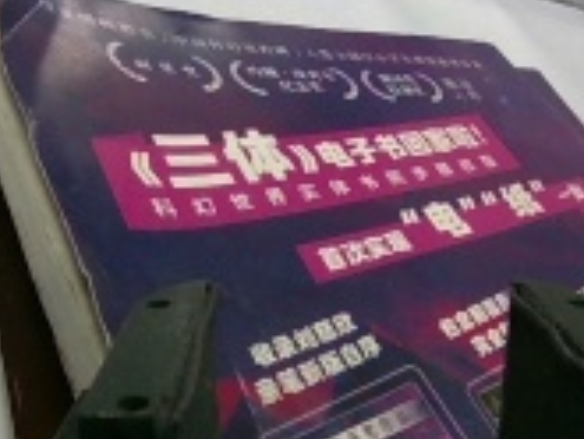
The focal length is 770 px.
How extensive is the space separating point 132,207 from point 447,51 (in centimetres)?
15.7

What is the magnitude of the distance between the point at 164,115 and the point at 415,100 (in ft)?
0.29

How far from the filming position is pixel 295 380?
0.13 m

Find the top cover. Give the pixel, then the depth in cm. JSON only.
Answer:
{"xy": [401, 217], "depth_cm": 18.8}

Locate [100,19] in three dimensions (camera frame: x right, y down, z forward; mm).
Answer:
(-47, -48, 193)

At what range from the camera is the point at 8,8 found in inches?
6.81

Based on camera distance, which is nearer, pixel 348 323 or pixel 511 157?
pixel 348 323

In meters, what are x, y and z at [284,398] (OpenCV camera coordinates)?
(-0.001, 0.029, 0.122)

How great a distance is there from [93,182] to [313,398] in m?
0.06

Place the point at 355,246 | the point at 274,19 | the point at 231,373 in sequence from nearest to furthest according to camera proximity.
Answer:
1. the point at 231,373
2. the point at 355,246
3. the point at 274,19

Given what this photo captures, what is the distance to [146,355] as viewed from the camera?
8.1 centimetres

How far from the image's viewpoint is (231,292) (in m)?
0.14

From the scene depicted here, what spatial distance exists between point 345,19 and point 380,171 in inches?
4.83

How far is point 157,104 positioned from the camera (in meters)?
0.18

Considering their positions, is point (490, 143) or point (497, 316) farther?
point (490, 143)

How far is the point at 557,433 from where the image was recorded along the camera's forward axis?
8.2cm

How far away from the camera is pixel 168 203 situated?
0.504 feet

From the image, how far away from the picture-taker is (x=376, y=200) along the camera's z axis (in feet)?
0.62
